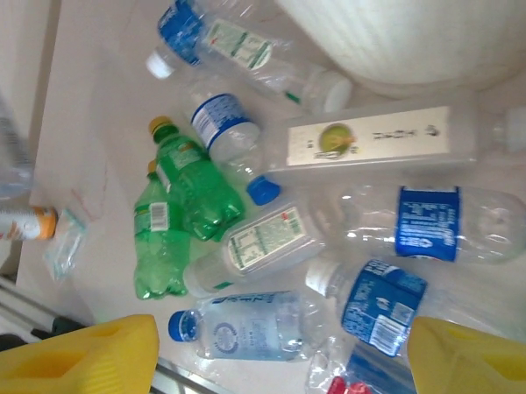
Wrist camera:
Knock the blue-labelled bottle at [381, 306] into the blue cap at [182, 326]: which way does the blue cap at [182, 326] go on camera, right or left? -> left
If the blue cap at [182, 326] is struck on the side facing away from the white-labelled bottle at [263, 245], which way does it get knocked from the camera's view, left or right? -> right
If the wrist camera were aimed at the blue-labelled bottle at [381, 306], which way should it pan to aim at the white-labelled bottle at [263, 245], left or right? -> left
